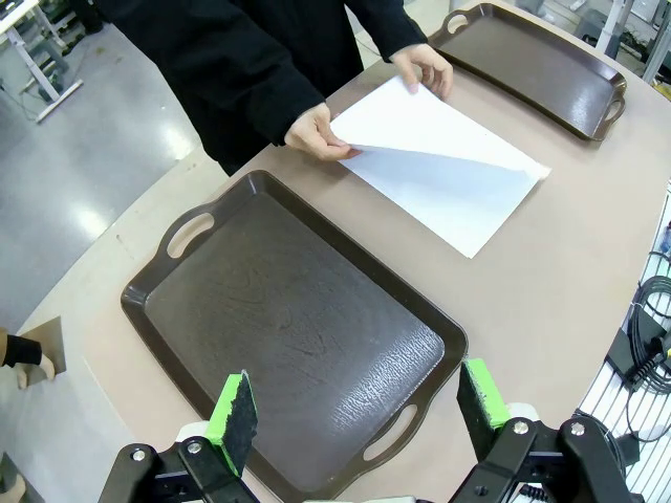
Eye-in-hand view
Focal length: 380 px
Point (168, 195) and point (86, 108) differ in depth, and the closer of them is point (168, 195).
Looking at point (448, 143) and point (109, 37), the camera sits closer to point (448, 143).
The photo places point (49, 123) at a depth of 7 feet.
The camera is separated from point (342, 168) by 2 feet.
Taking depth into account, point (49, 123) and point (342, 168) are 9 feet apart.
